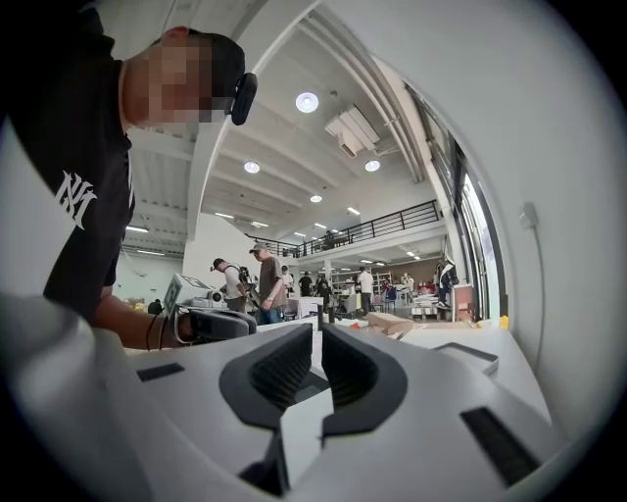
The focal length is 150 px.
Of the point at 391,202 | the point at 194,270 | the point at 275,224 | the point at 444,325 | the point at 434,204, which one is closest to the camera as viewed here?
the point at 444,325

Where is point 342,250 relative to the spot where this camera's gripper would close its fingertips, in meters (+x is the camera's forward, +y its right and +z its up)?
(6.244, 1.183, 0.030)

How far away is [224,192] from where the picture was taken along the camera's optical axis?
5.762 m

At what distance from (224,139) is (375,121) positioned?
15.557 feet

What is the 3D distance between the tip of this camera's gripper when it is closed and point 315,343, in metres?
0.738

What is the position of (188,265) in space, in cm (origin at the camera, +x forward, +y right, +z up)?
(325.6, -342.1, -41.1)

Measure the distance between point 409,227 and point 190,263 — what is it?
7008 mm

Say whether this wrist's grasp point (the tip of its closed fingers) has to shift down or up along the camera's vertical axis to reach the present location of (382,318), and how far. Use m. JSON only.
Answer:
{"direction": "down", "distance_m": 0.360}

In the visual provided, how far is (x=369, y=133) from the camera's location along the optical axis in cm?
370.8

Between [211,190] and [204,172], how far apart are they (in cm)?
549.2

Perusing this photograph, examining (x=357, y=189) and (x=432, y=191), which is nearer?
(x=432, y=191)

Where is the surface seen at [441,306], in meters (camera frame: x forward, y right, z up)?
(2.597, 2.823, -1.265)

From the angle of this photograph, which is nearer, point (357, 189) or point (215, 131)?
point (215, 131)

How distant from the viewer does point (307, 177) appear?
582.9 cm

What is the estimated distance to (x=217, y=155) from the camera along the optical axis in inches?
159.74

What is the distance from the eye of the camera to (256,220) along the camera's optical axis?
775.3 cm

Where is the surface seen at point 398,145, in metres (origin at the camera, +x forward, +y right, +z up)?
(3.782, 2.653, 3.346)

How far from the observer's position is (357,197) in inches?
239.04

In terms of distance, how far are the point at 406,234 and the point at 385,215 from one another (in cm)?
123.9

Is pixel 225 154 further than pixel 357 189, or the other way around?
pixel 357 189

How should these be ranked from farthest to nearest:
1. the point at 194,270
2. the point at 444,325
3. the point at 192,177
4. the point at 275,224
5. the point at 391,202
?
the point at 275,224
the point at 391,202
the point at 194,270
the point at 192,177
the point at 444,325

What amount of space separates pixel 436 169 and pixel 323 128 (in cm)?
363.3

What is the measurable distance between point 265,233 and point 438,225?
318.97 inches

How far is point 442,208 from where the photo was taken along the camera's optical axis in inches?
123.45

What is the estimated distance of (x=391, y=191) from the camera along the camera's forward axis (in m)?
5.361

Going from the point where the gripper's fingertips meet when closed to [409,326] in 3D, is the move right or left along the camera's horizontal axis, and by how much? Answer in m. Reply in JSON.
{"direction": "right", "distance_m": 0.562}

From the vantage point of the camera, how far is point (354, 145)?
421.7 centimetres
